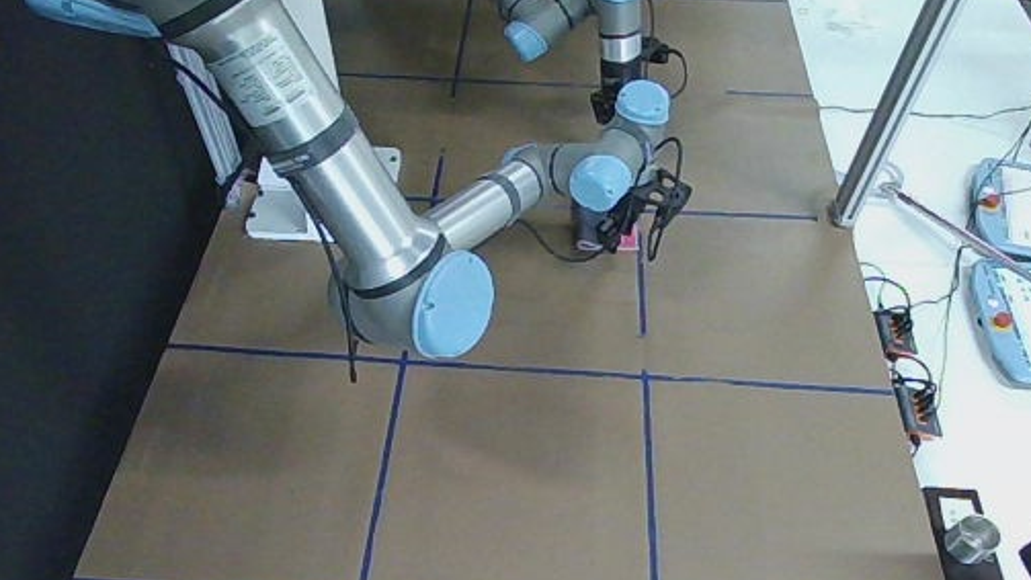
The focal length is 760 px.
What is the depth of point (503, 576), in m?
1.039
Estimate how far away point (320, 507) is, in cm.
109.9
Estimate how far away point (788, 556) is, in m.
1.059
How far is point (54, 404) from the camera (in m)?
1.115
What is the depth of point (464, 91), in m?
1.690
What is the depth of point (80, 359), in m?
1.179
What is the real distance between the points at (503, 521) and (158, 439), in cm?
54.4
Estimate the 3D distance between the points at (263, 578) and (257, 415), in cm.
27.5
